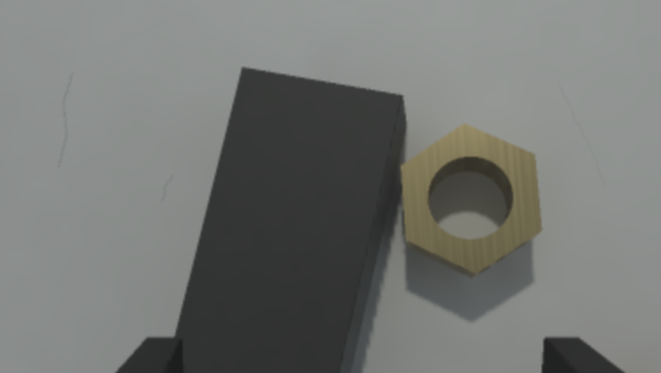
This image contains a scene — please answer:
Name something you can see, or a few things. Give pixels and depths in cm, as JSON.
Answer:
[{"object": "block", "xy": [276, 312], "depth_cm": 16.4}, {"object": "nut", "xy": [482, 160], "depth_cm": 17.7}]

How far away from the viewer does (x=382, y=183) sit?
0.548 ft

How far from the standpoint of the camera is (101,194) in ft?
0.673

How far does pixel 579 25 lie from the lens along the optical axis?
195 millimetres

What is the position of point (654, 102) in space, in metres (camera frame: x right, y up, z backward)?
(0.084, 0.021, -0.188)

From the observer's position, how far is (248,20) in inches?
8.23

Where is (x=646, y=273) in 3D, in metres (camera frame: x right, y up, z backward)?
(0.079, -0.022, -0.180)

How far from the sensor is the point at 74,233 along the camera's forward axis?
0.204m

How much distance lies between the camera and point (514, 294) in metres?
0.183

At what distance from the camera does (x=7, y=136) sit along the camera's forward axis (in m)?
0.213

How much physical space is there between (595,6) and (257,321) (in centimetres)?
12.2

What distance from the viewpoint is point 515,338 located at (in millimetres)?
181

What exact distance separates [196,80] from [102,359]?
84 mm
